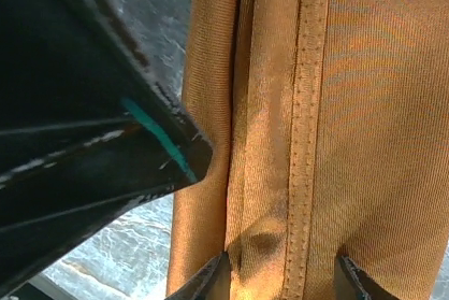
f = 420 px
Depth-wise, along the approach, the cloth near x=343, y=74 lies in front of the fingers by 2.8cm.
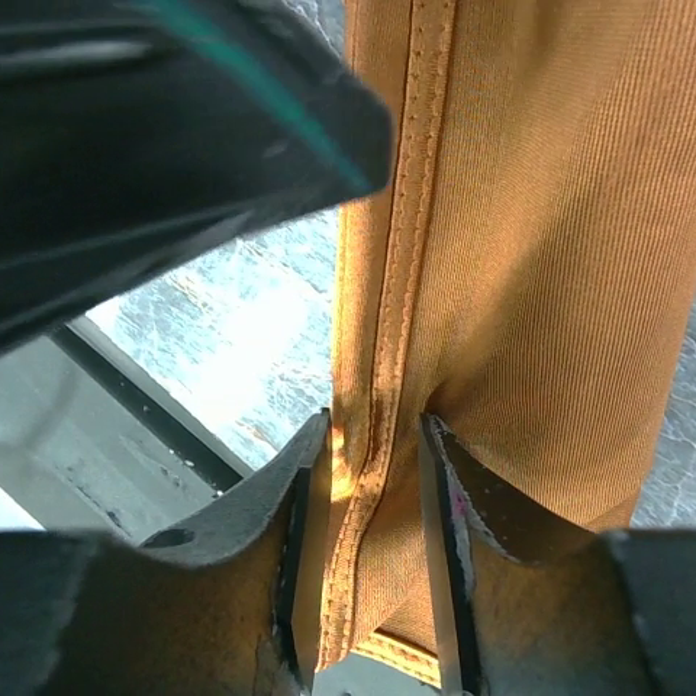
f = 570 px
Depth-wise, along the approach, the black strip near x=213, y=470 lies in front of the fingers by 2.1cm.
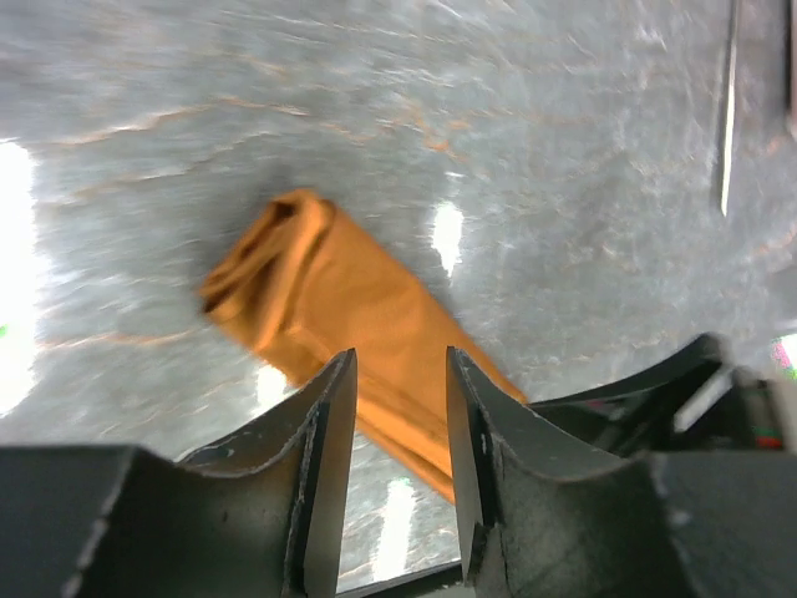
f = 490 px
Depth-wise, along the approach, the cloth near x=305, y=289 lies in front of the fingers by 6.9cm.
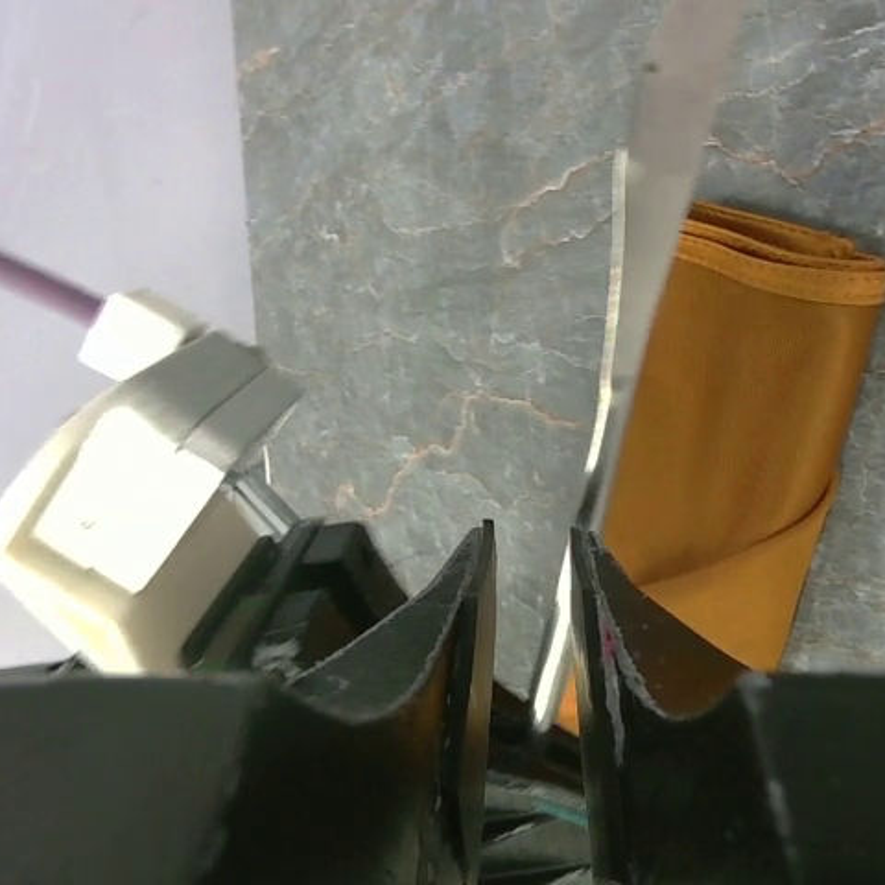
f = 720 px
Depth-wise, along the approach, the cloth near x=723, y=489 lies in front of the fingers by 5.8cm.
